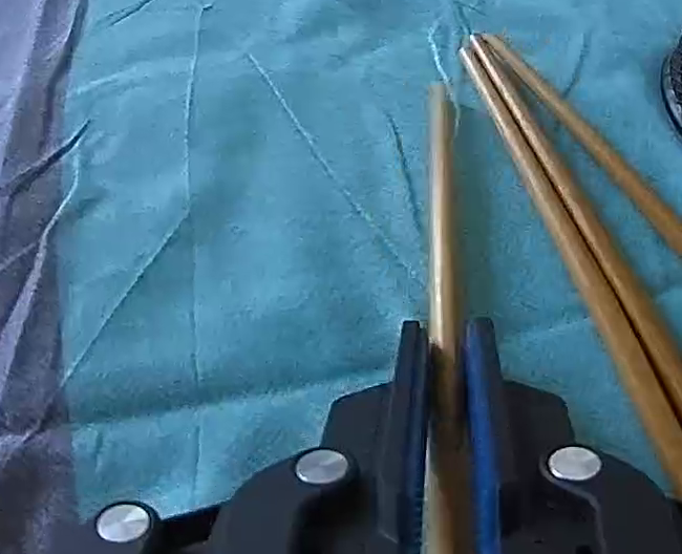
How far is the spot at pixel (158, 164) from where the picture was taken?
a. 7.1 centimetres
b. 15.5 centimetres
b.

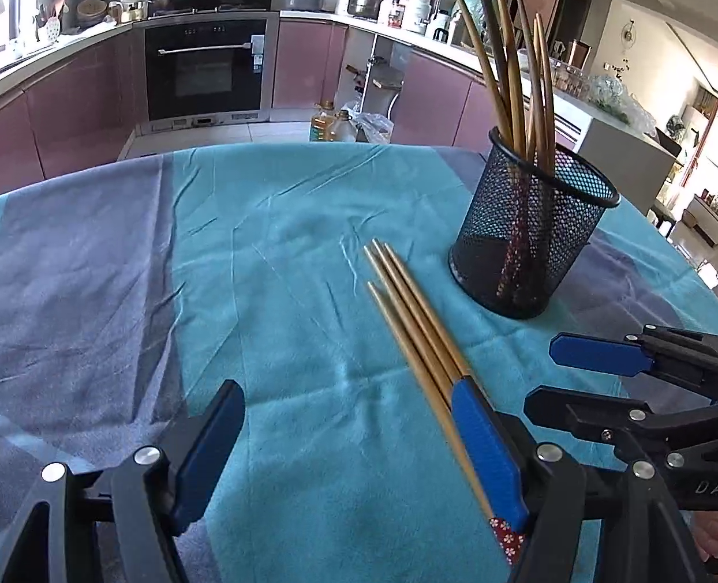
How far is the spot at pixel (100, 199) from where the picture was taken?
a. 76.3 centimetres
b. 21.1 centimetres
c. 145.0 centimetres
d. 40.1 centimetres
b.

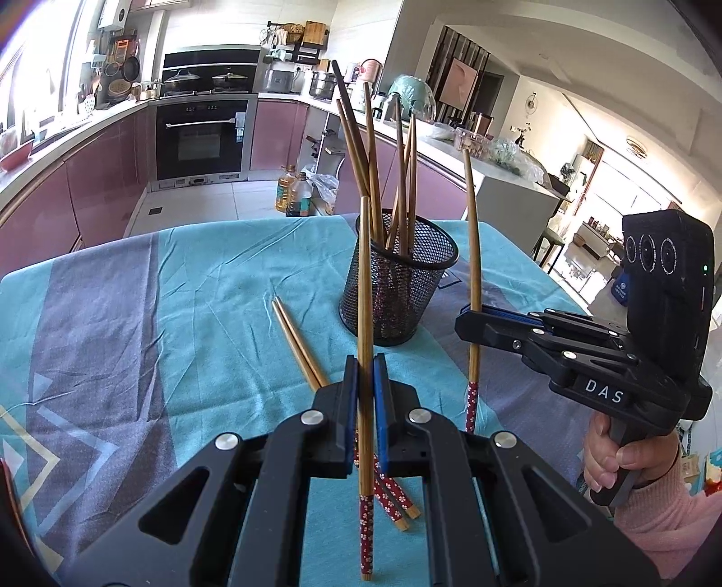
How far is the spot at pixel (361, 403) from where the picture was taken?
a. 10.8 centimetres
b. 5.1 centimetres
c. 23.0 centimetres
d. 2.4 centimetres
a.

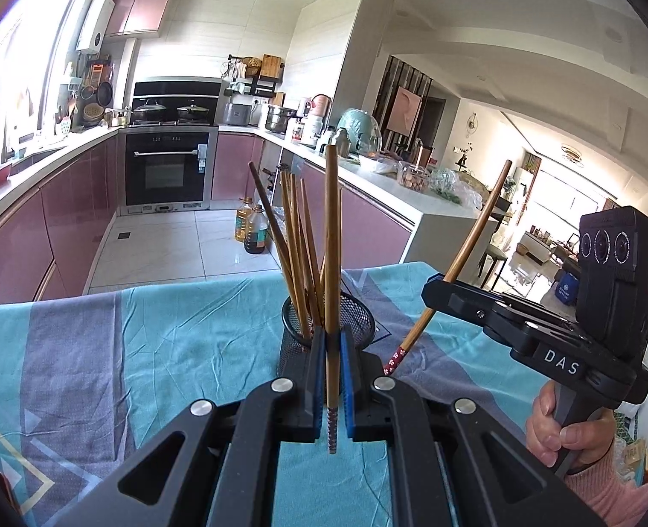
How far is the spot at pixel (200, 86) from where the picture was taken?
a. 187.3 centimetres
b. 342.0 centimetres
a.

